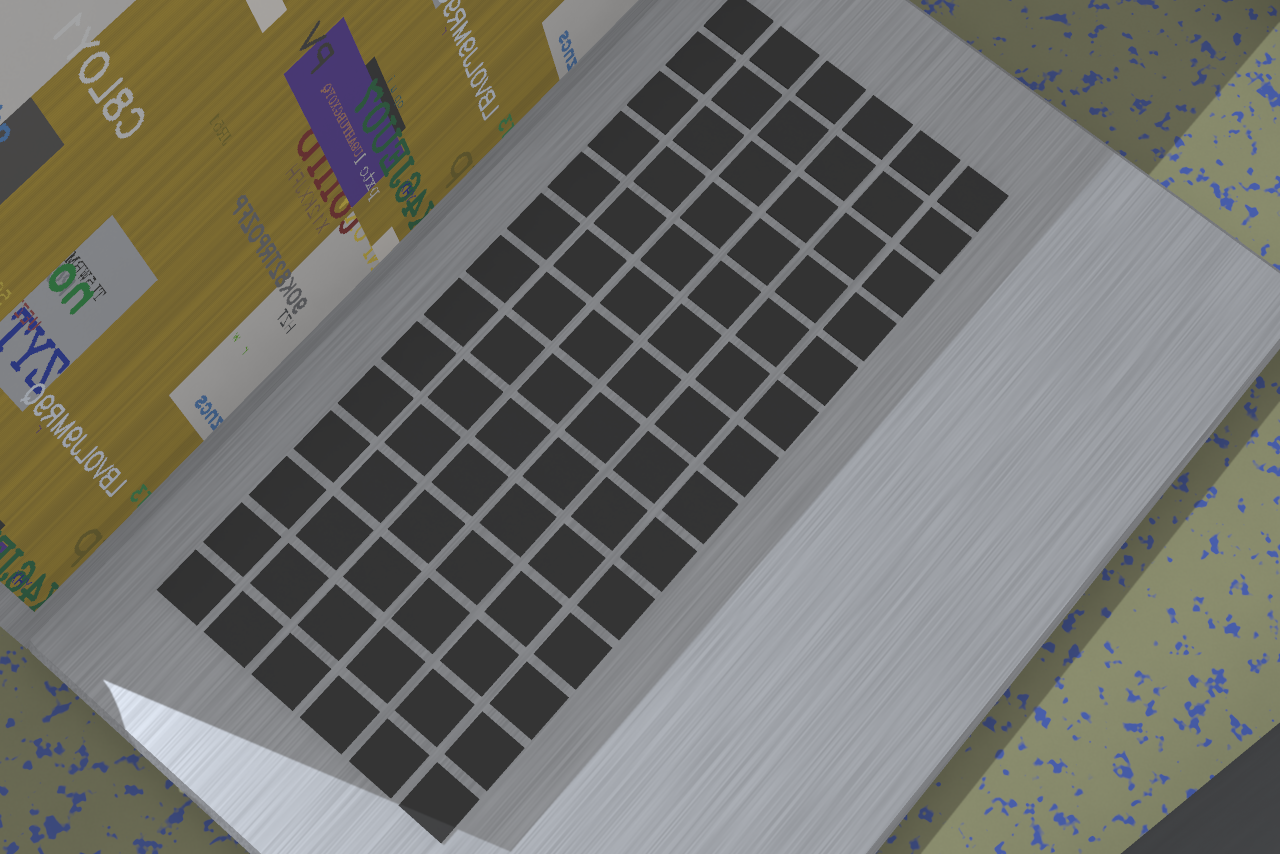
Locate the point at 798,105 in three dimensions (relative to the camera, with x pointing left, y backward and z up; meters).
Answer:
(-0.050, -0.627, 0.102)

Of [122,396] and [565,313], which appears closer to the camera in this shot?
[122,396]

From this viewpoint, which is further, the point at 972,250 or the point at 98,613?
the point at 972,250

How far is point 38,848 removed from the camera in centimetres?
55.9

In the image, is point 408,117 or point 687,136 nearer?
point 408,117

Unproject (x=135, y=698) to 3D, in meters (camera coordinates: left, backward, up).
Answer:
(0.143, -0.561, -0.077)

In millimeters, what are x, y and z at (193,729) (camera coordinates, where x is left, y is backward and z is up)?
(126, -558, -86)

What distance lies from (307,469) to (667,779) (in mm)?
140

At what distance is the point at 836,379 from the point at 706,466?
4.8cm

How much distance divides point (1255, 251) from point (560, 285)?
221mm

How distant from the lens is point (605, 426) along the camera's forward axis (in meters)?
0.59

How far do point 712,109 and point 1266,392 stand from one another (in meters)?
0.19

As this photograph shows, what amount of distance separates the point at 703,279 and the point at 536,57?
8.5cm

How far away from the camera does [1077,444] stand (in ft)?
1.94

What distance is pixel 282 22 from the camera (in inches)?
19.91

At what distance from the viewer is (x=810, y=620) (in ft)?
1.88

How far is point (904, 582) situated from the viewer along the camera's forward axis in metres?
0.58

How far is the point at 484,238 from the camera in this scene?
0.61 metres

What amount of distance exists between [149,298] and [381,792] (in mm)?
151

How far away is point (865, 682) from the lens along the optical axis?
1.859ft

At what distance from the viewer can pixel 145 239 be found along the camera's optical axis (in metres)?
0.51
